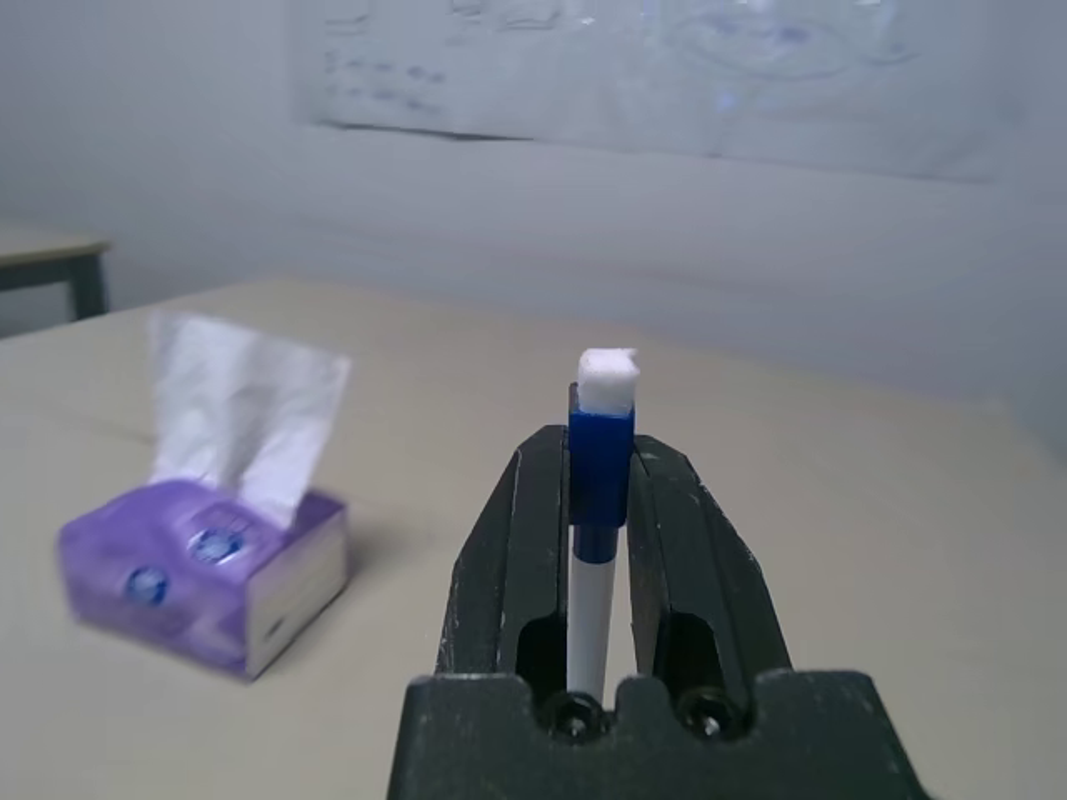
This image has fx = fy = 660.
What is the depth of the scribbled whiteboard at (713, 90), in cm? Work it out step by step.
Actual span: about 140.2 cm
Edge pixels: (302, 90), (999, 90)
Apparent span = 999 - 302 = 697 px
Depth = focal length * actual span / apparent span = 660 * 140.2 / 697 = 132.8 cm
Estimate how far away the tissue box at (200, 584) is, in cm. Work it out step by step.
Actual span: about 8.9 cm
Edge pixels: (194, 657), (209, 488)
Apparent span = sqrt((209 - 194)^2 + (657 - 488)^2) = 170 px
Depth = focal length * actual span / apparent span = 660 * 8.9 / 170 = 34.6 cm
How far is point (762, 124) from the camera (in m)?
1.274
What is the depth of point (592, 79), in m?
1.330
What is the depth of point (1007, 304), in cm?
124.5
